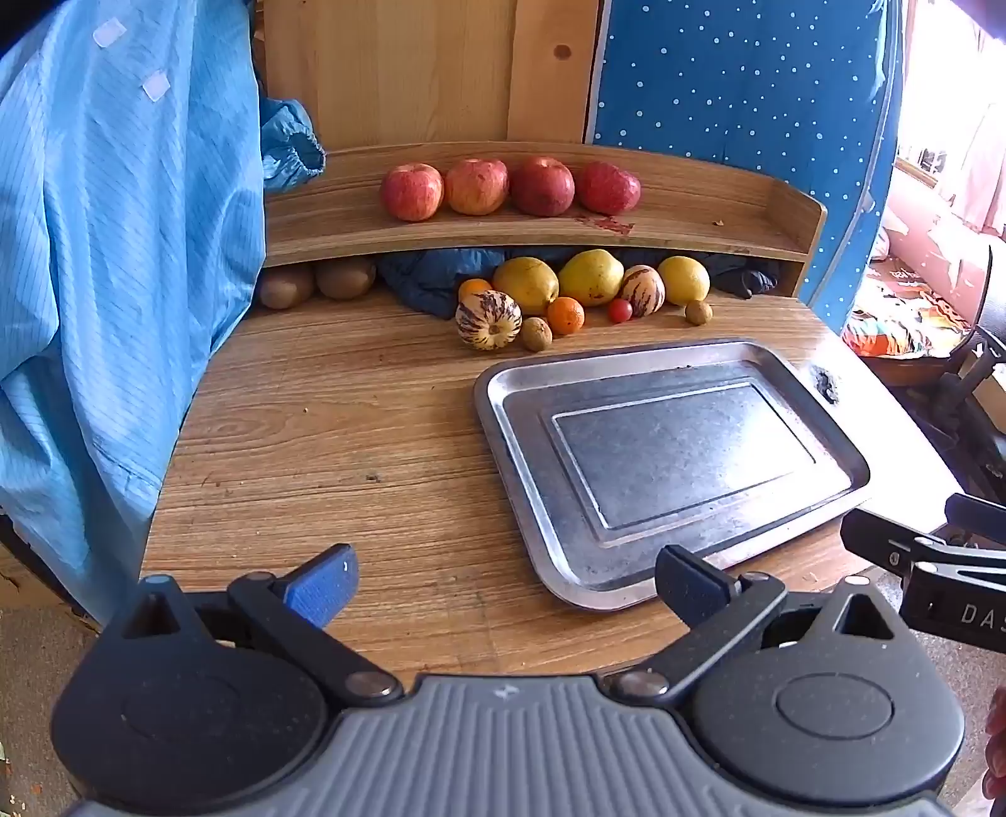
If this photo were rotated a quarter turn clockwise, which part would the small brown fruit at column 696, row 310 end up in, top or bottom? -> bottom
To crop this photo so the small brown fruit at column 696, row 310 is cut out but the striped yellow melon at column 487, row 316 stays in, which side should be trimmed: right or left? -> right
